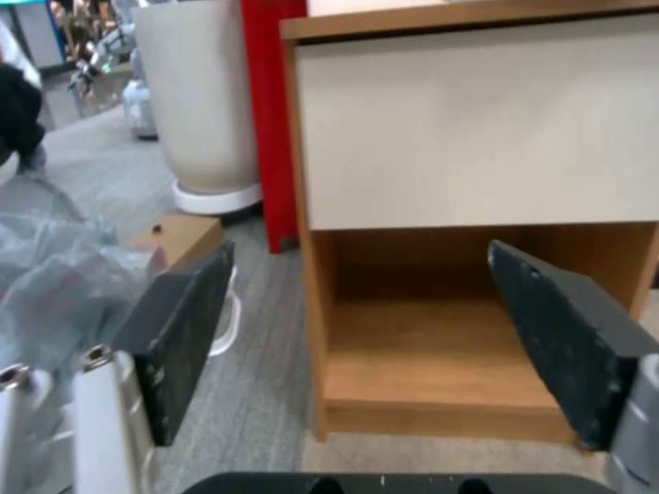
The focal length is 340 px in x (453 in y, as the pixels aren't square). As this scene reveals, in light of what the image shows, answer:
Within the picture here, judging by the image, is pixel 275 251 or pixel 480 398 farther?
pixel 275 251

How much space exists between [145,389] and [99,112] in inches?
138.29

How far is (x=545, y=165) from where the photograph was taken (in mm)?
330

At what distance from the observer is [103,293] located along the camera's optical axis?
58.6 centimetres

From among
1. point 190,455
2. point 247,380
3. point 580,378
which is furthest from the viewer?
point 247,380

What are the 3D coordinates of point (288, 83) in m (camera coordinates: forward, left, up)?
(0.330, 0.041, 0.120)

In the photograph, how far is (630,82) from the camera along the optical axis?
0.297m

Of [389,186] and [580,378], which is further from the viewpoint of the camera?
[389,186]

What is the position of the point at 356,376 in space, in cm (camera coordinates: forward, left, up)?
(50.9, -4.0, -14.6)

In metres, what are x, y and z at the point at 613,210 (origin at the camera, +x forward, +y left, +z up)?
(0.341, -0.288, 0.028)

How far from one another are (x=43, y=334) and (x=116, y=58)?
5.635 ft

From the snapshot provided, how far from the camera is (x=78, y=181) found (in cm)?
154.5

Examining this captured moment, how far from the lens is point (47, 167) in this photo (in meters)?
1.745

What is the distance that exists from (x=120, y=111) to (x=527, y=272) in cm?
347.0

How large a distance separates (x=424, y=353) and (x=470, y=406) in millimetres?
92

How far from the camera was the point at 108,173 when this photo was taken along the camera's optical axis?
63.06 inches

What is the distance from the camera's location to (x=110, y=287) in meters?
0.582

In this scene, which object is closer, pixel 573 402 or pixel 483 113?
pixel 573 402

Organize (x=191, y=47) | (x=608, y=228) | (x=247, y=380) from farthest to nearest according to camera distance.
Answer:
(x=191, y=47) → (x=247, y=380) → (x=608, y=228)

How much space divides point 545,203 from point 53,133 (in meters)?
3.069

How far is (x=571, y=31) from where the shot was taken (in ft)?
0.938

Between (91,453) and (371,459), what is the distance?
481 millimetres

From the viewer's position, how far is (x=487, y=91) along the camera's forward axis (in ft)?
1.017
